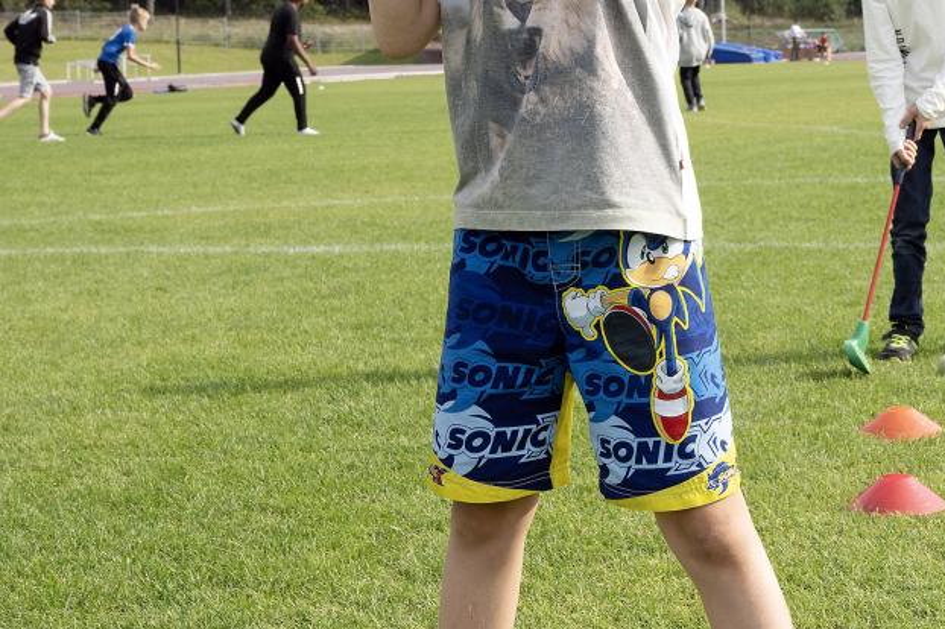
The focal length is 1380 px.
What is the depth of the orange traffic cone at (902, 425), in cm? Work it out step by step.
Edges: (861, 428), (942, 430)
Real size ≈ 27.5 cm
Apparent size = √((942 - 861)² + (430 - 428)²) = 81 px
Depth = focal length · real size / apparent size = 1380 · 27.5 / 81 = 468.5 cm
